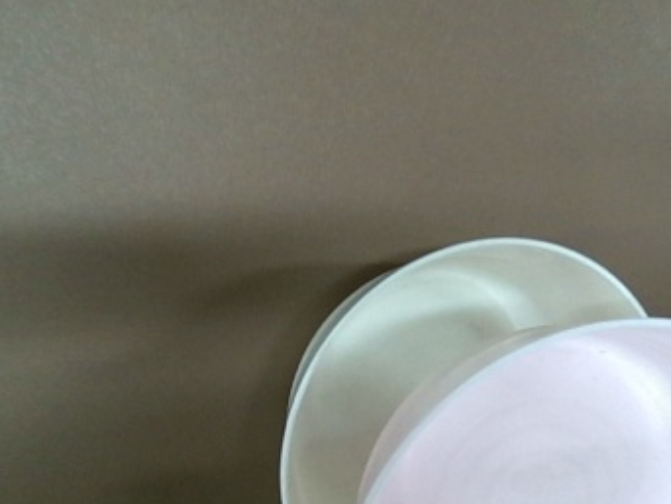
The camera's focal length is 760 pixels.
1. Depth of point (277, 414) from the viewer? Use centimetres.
23.2
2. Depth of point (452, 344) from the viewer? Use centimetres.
24.0
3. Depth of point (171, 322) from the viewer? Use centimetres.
22.2
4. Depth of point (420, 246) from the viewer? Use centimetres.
23.9
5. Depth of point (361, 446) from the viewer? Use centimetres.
23.5
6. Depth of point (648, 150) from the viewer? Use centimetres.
25.8
